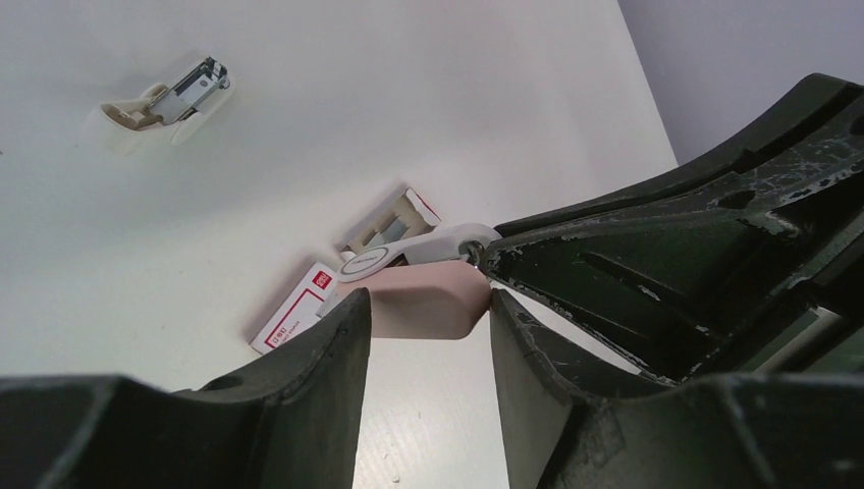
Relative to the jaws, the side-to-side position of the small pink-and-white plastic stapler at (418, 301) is 0.003 m left.
